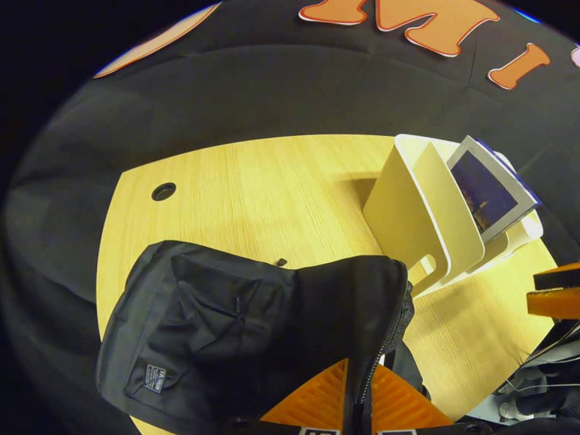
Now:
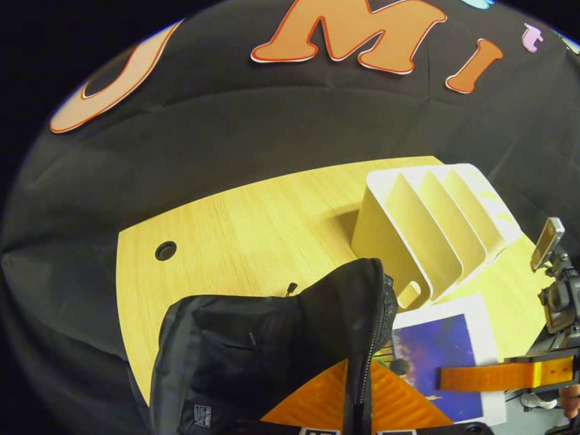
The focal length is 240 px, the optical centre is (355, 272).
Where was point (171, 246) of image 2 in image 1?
[170, 187]
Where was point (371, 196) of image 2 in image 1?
[397, 158]
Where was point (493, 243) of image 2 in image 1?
[516, 235]
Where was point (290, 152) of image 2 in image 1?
[317, 110]
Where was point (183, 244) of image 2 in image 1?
[183, 187]
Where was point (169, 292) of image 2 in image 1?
[156, 234]
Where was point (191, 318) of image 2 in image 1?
[169, 263]
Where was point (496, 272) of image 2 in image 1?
[508, 270]
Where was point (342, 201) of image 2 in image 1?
[359, 167]
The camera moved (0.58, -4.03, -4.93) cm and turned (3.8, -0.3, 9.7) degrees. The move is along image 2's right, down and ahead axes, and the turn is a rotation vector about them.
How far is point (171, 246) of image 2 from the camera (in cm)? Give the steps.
In image 1: (170, 187)
Lens distortion: too large to triangulate
Depth ≈ 42.4 cm
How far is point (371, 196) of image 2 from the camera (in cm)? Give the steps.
In image 1: (397, 158)
Lens distortion: too large to triangulate
Depth ≈ 37.5 cm
